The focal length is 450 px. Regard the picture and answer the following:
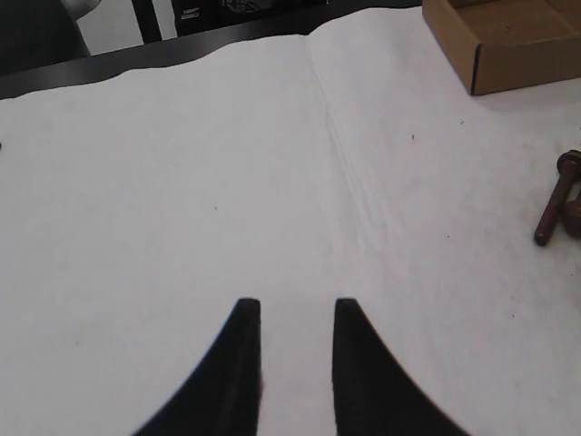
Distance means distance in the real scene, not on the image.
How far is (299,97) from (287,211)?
0.511ft

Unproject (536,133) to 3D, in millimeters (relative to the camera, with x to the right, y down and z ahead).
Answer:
(194, -52, 357)

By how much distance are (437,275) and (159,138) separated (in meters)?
0.257

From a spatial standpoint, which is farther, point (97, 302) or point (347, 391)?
point (97, 302)

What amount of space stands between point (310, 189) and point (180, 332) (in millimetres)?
138

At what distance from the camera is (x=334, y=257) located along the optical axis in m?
0.282

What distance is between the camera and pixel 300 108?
16.31 inches

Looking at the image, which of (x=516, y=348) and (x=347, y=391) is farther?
(x=516, y=348)

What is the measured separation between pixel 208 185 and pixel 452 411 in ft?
0.718

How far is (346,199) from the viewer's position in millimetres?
322

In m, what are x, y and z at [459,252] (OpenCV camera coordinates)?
(0.104, 0.033, 0.278)

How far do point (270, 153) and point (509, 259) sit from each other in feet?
0.626

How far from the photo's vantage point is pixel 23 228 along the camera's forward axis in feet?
1.057

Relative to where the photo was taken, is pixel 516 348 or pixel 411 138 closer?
pixel 516 348

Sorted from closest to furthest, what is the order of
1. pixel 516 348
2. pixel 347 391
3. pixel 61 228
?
1. pixel 347 391
2. pixel 516 348
3. pixel 61 228

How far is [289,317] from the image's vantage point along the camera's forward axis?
0.822 feet

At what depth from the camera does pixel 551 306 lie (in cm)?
24.6

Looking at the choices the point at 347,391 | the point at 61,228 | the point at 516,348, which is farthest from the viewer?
the point at 61,228

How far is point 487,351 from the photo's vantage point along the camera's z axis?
229 mm

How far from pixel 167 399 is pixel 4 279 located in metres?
0.147

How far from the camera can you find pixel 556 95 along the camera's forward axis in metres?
0.387

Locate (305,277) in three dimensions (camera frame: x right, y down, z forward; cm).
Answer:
(0.9, 4.8, 27.1)

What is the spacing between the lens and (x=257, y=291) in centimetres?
26.5
